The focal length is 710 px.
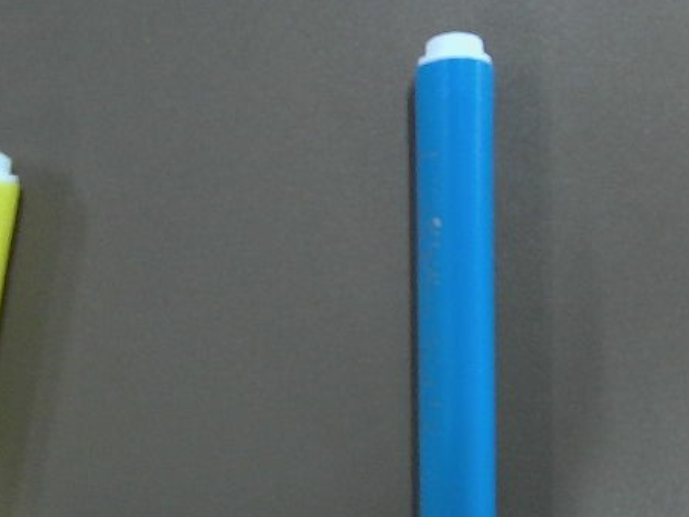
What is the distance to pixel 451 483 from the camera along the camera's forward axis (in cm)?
13.6

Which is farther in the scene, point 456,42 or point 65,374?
point 65,374

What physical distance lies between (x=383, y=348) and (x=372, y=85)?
0.06 meters

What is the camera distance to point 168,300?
0.15 metres

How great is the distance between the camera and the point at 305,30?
0.15 meters

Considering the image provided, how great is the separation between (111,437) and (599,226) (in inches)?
4.45

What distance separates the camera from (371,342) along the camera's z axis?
0.499 feet

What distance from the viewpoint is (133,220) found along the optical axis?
6.09 inches

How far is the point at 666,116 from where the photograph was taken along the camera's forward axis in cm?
14.5

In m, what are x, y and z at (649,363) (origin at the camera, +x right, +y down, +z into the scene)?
(0.065, 0.022, 0.148)

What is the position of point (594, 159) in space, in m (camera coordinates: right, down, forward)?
(0.053, -0.021, 0.147)

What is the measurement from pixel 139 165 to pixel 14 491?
0.243 ft

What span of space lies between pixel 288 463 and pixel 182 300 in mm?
41

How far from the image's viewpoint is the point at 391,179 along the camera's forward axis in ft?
0.49

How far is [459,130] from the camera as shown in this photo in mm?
129

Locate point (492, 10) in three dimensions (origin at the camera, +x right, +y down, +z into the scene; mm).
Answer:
(32, -53, 147)

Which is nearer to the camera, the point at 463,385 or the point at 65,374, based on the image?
the point at 463,385

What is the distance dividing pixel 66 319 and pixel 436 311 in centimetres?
7.9

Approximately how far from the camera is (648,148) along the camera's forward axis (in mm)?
146

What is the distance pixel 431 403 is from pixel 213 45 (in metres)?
0.09
